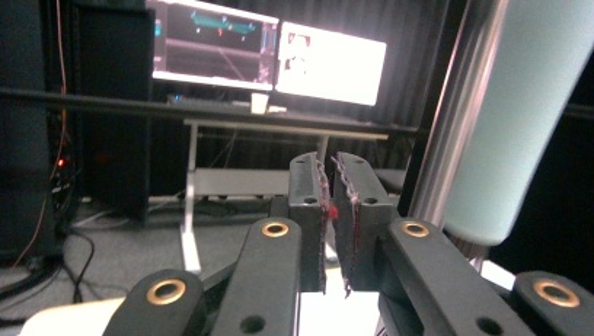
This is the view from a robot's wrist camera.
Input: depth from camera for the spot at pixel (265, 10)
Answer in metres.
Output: 1.849 m
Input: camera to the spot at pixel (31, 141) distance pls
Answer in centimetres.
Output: 107.9 cm
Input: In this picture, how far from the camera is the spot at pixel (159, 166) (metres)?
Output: 1.913 m
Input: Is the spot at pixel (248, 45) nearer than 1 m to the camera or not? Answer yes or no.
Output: No
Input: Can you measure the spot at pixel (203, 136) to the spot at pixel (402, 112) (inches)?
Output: 61.0 in
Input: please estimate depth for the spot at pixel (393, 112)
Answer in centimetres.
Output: 243.5 cm
